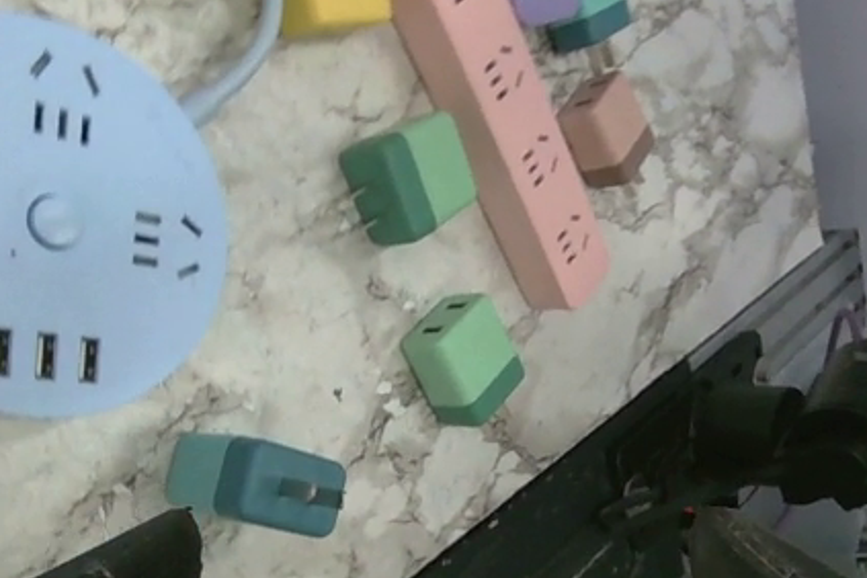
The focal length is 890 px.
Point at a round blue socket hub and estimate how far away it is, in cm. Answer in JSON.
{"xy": [11, 210], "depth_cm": 23.1}
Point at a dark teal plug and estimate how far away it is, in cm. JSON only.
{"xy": [255, 482], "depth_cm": 27.4}
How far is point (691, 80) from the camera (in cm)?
55.6
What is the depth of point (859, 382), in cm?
47.0
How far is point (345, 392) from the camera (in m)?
0.358
